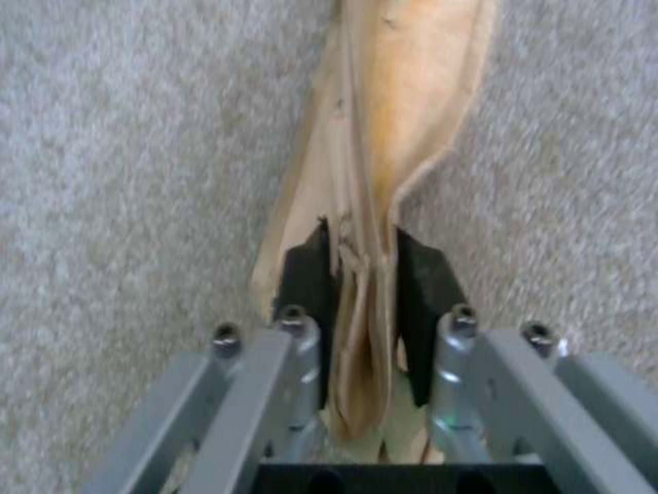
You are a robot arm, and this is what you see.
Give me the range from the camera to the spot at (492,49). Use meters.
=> Maybe 0.168 meters.
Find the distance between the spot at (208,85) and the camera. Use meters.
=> About 0.160 meters from the camera.
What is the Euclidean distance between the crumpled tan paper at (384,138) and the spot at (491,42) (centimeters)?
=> Estimated: 8.3 centimeters.
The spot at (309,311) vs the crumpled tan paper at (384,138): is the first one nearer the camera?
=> Yes
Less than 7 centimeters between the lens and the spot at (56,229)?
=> No
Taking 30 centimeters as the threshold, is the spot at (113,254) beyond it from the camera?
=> No
